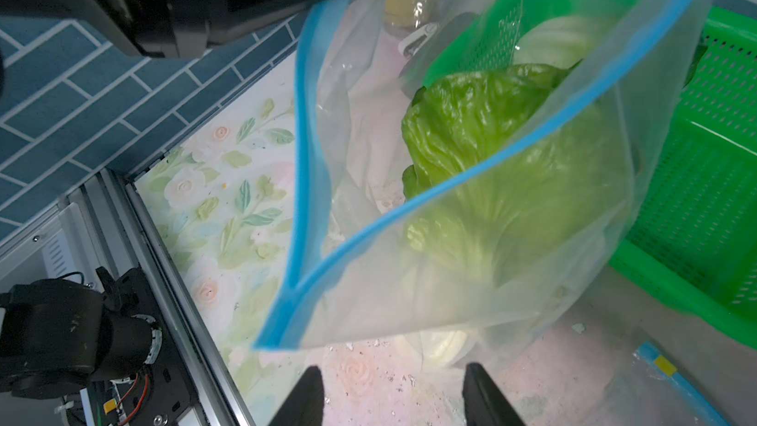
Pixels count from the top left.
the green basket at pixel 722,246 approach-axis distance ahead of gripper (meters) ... 0.198
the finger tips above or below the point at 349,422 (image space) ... above
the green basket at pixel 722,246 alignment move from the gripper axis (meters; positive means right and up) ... 0.336, -0.088
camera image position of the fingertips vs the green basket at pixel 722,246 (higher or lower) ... lower
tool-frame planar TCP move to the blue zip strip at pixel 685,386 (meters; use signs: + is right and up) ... 0.262, -0.169
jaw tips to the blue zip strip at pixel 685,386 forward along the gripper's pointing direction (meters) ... 0.114
